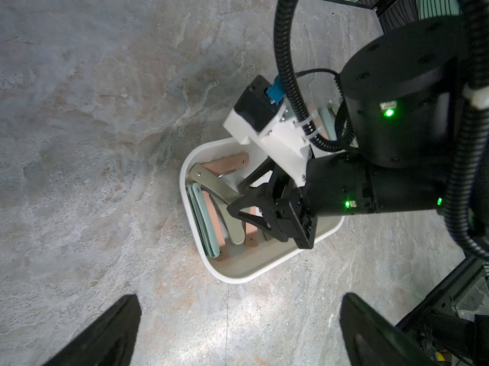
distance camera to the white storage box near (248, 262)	0.28 m
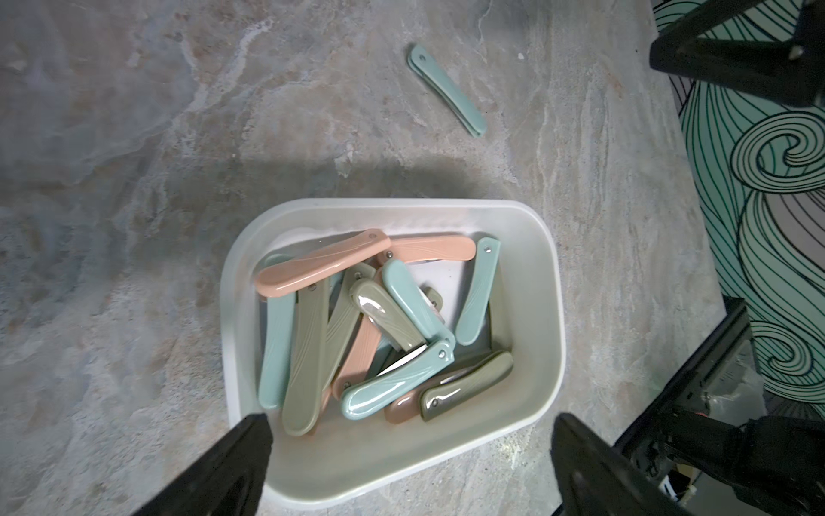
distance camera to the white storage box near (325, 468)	0.18 m
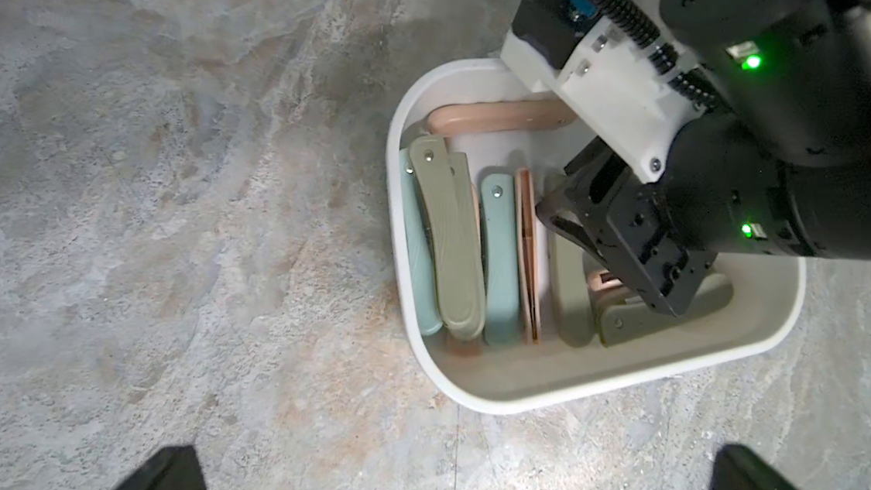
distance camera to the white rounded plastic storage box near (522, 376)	0.28 m
